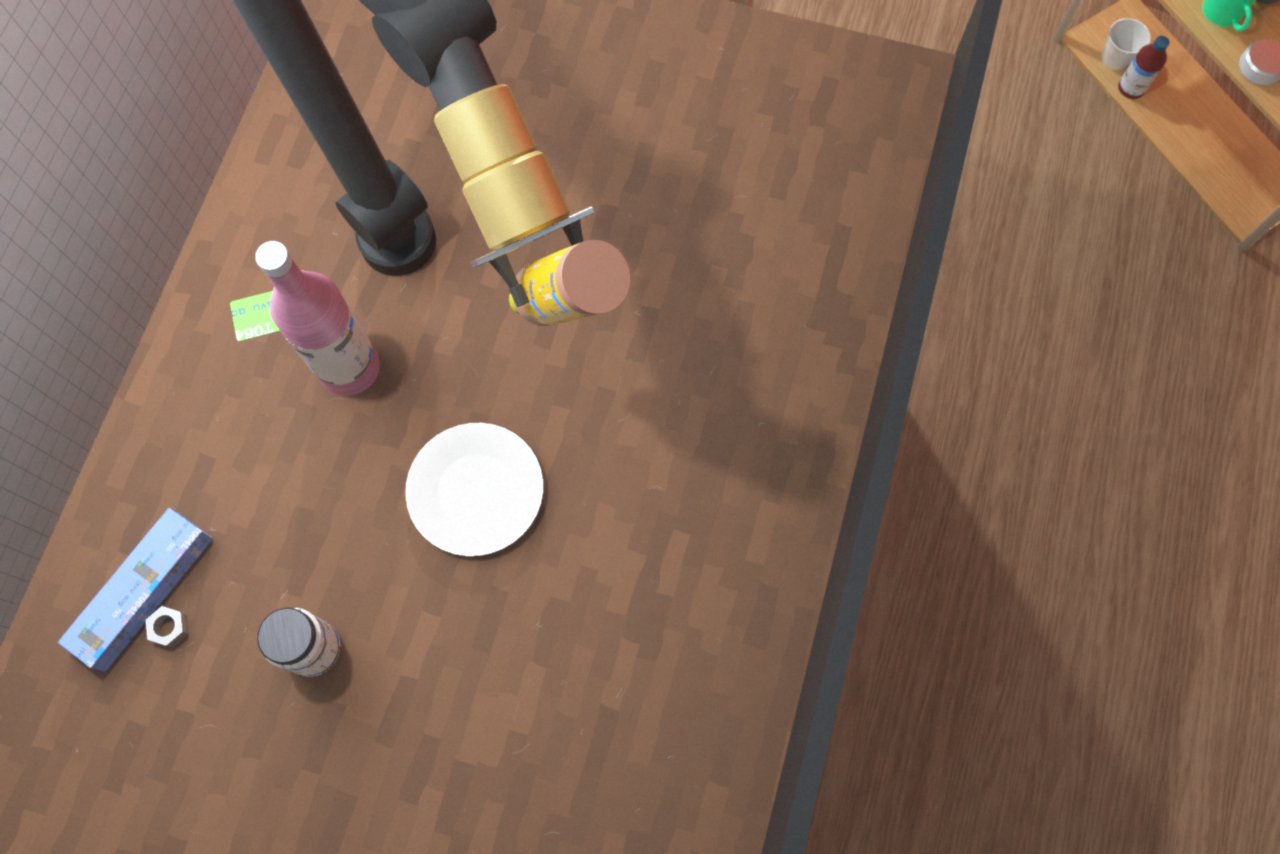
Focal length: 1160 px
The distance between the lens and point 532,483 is 1.35 m.
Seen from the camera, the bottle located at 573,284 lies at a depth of 0.96 m.
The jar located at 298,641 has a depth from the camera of 1.20 m.
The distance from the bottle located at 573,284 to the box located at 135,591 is 0.68 m.
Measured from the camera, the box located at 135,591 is 1.29 m away.
